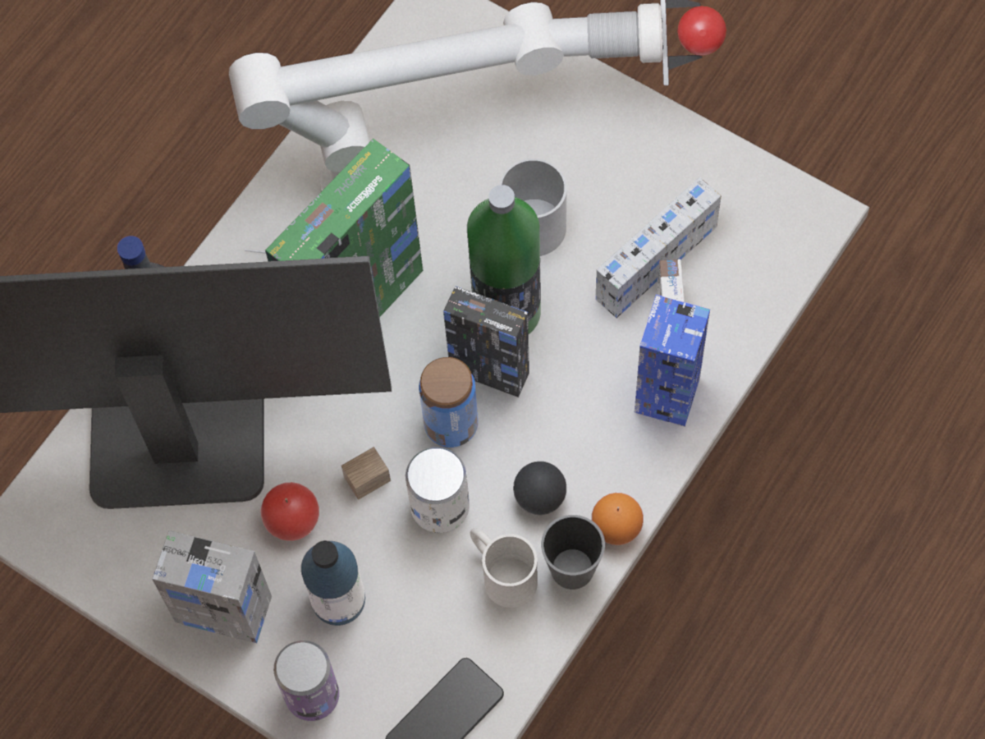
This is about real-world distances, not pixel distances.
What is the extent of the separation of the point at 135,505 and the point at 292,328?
406mm

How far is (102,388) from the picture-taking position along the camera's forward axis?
2.576m

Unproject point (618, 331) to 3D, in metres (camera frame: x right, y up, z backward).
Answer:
(0.163, 0.049, -2.798)

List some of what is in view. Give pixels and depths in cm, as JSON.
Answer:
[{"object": "can", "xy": [306, 680], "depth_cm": 249.5}, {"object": "mug", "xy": [507, 567], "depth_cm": 266.7}]

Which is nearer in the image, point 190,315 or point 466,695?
point 190,315

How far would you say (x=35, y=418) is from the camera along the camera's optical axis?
11.354ft

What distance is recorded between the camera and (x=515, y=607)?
104.33 inches

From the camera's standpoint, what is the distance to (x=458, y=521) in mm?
2676

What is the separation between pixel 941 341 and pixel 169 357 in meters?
1.459

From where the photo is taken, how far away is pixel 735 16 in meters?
3.731

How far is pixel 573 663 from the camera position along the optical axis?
3.272 metres

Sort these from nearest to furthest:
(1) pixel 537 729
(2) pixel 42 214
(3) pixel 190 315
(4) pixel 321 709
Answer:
(3) pixel 190 315, (4) pixel 321 709, (1) pixel 537 729, (2) pixel 42 214

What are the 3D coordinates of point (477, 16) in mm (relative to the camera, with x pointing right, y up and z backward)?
(-21, 489, -2999)

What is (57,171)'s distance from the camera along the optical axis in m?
3.644

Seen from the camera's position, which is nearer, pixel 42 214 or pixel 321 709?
pixel 321 709

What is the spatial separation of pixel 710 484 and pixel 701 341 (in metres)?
0.835

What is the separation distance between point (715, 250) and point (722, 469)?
2.091ft

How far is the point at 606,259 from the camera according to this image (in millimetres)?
2840
